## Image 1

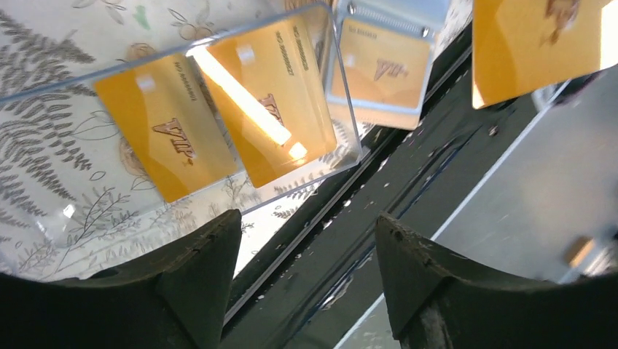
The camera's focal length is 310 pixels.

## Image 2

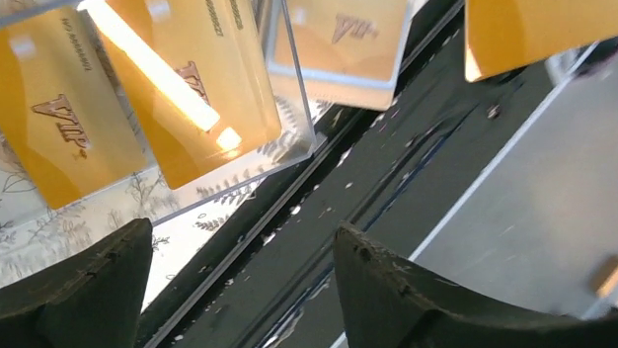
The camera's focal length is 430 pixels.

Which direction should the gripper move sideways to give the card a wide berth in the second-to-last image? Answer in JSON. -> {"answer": "right"}
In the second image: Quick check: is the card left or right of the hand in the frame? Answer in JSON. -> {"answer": "left"}
